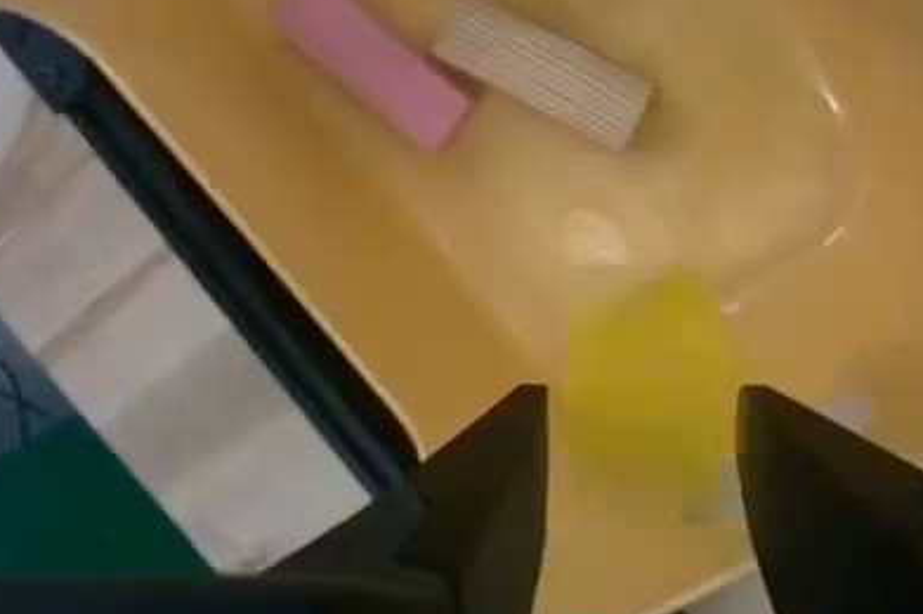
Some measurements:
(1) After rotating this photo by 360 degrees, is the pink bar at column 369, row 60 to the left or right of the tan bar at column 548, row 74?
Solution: Left
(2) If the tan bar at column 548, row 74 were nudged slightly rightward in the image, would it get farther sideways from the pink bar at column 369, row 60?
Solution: Yes
